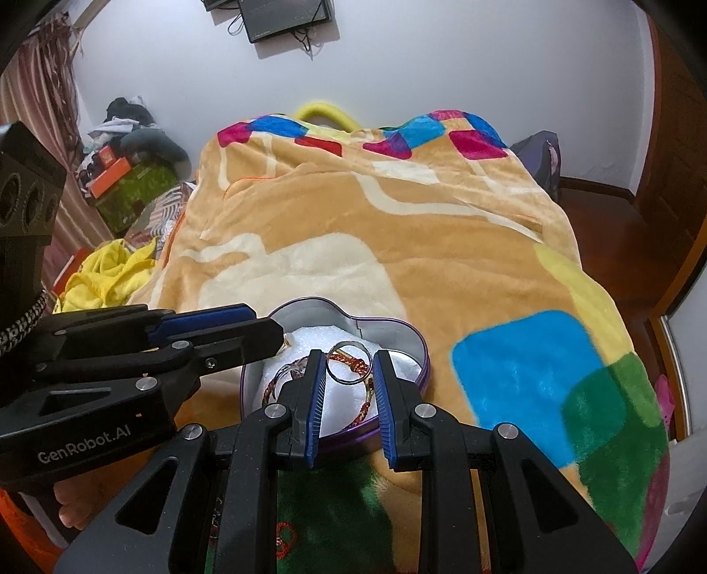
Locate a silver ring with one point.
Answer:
(349,362)

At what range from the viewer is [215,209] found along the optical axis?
18.38 inches

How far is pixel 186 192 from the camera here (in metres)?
0.88

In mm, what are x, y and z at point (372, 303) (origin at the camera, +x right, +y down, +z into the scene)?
(20, 8, 192)

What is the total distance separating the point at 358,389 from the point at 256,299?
5.05 inches

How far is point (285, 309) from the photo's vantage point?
171 mm

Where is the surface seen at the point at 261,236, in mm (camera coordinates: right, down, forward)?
(-84, -57, 266)

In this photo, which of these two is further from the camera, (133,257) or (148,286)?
(133,257)

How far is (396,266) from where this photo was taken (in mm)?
211

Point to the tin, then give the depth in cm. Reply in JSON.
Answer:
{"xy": [413, 347], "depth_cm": 13.2}

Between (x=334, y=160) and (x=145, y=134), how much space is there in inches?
58.08

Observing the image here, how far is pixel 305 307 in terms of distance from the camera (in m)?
0.17

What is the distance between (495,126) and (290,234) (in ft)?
4.59

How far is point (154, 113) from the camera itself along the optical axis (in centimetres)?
112.8

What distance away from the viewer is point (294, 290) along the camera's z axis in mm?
220

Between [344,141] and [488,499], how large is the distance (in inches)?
27.90

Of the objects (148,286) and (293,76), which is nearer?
(148,286)

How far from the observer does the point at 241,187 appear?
478 millimetres
